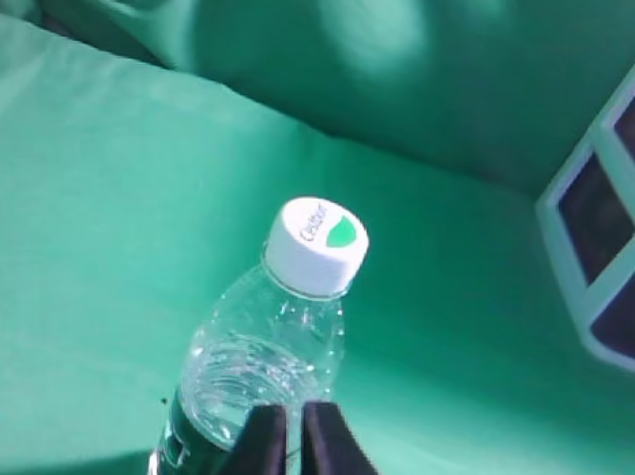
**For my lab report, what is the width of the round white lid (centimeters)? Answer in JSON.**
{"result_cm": 3.2}

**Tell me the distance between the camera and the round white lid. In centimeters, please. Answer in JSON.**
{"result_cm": 21.6}

